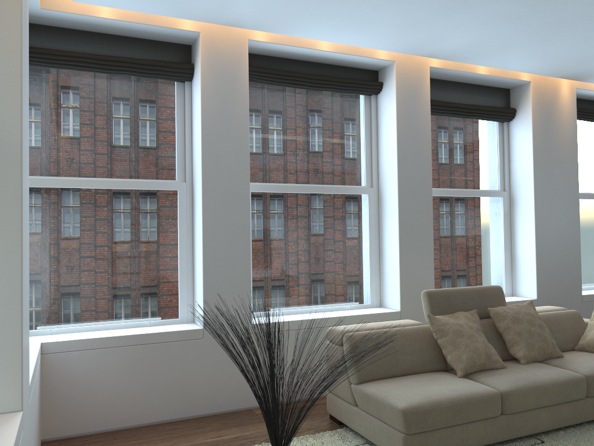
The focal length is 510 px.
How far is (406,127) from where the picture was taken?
4.84 m

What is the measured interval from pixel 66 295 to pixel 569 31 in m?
4.48

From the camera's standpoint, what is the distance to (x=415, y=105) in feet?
16.0

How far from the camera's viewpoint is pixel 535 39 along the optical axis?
14.1ft

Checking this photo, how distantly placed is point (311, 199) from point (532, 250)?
2.54m

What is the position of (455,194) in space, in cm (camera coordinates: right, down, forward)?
(168, -31, 547)

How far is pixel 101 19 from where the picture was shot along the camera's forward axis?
3789 millimetres

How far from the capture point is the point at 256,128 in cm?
463

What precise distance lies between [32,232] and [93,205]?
470 millimetres

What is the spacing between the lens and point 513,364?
151 inches

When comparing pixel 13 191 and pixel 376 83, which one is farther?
pixel 376 83

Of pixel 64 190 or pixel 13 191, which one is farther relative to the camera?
pixel 64 190

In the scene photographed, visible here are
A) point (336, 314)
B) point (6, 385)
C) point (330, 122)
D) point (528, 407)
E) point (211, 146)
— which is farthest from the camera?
point (330, 122)

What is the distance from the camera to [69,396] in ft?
11.8

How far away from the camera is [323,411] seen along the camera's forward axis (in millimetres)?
4048

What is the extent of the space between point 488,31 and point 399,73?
92cm

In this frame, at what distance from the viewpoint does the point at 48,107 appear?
3.94m

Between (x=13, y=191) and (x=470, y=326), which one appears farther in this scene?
(x=470, y=326)

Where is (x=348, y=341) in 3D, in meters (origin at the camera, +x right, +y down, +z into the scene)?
(0.36, 0.83, 3.59)

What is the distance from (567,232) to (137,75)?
4.71 meters

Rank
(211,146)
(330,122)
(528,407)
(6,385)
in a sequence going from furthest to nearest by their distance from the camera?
(330,122)
(211,146)
(528,407)
(6,385)

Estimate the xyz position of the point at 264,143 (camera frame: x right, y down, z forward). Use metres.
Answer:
(-0.29, -0.72, 4.65)

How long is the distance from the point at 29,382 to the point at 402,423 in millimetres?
2024
